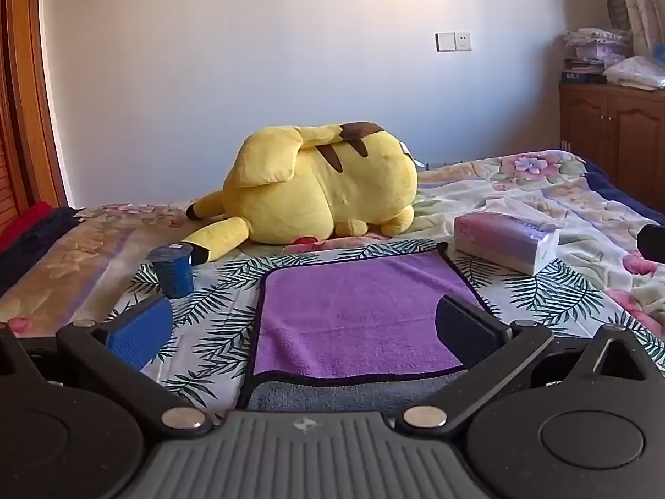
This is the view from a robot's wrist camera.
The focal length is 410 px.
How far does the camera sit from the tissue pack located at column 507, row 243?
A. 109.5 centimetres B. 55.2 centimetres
B
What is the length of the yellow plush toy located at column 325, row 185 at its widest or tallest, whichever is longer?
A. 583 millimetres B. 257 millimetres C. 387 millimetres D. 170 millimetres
C
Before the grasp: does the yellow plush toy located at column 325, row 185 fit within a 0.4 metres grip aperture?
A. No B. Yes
B
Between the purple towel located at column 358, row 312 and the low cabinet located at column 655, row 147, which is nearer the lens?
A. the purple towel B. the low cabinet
A
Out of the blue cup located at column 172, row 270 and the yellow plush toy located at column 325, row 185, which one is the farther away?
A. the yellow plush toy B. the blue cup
A
